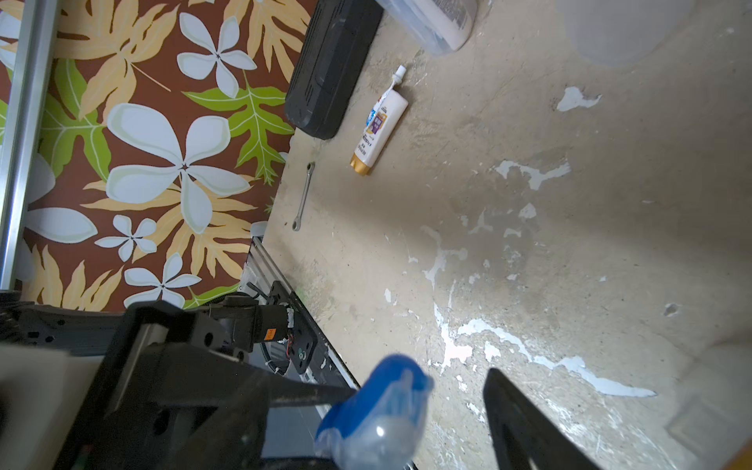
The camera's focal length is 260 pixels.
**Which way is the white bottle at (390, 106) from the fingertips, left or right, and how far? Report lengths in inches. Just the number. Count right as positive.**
+0.8

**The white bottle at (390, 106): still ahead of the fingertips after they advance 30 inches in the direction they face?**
no

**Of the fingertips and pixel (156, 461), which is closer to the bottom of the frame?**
pixel (156, 461)

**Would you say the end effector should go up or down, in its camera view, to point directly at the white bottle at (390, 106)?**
up

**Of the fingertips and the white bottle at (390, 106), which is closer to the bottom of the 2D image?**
the fingertips

